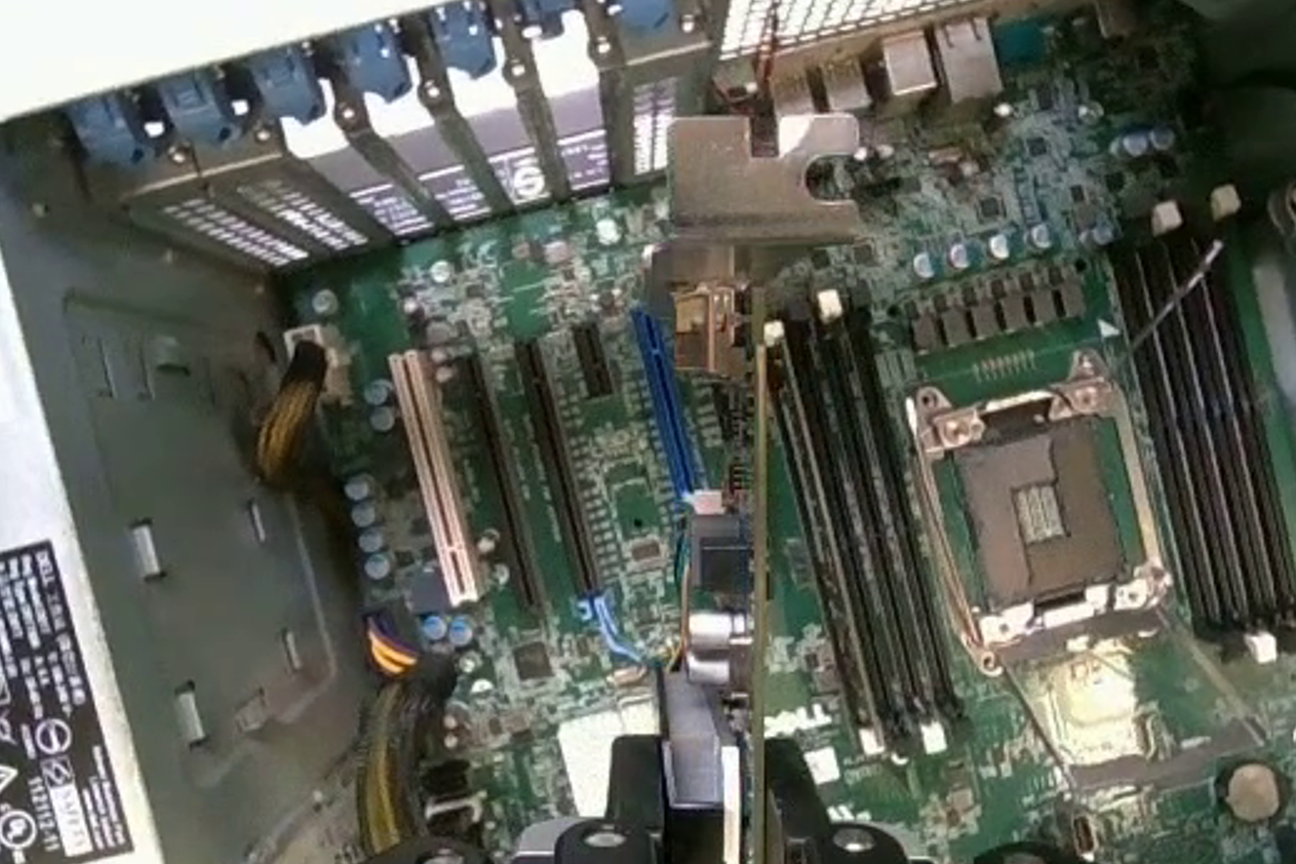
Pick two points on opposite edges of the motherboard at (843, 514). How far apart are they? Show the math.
Real size ~ 31.6 cm
Endpoints: (368, 622), (1281, 415)
Size in pixels = sqrt((1281 - 368)**2 + (622 - 415)**2) = 936 px
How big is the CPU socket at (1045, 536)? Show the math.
Real size ~ 8.9 cm
Endpoints: (1011, 394), (1073, 649)
Size in pixels = sqrt((1073 - 1011)**2 + (649 - 394)**2) = 262 px
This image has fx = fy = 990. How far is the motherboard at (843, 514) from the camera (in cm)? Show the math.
Depth = focal length * real size / size in pixels = 990 * 31.6 / 936 = 33.4 cm
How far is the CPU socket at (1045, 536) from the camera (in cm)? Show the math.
Depth = focal length * real size / size in pixels = 990 * 8.9 / 262 = 33.6 cm
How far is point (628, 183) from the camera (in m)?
0.33
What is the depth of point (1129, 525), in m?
0.34
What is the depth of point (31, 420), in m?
0.19
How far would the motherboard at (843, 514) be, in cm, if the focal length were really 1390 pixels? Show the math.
Depth = focal length * real size / size in pixels = 1390 * 31.6 / 936 = 46.9 cm
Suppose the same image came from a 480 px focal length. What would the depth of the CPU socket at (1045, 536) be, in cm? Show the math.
Depth = focal length * real size / size in pixels = 480 * 8.9 / 262 = 16.3 cm
